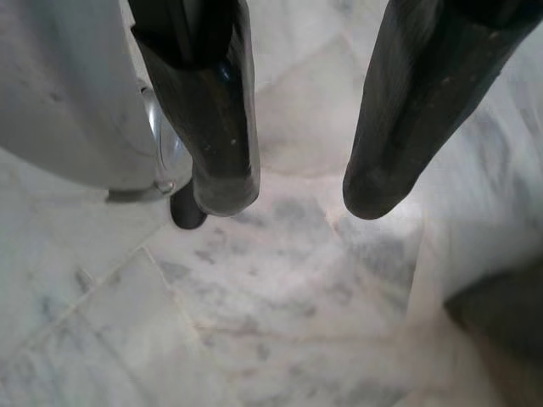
Query: Please tell me the depth of the spot at (44, 294) as seen from the camera. Measure in cm.
Result: It's 56.6 cm away.
Query: How far off is the spot at (20, 192) from whoever took this picture? Measure in cm.
Result: 56.8 cm or so.
Query: Where along the depth axis is the spot at (176, 293), counting from the camera? Measure in cm.
Result: Close to 59.1 cm.
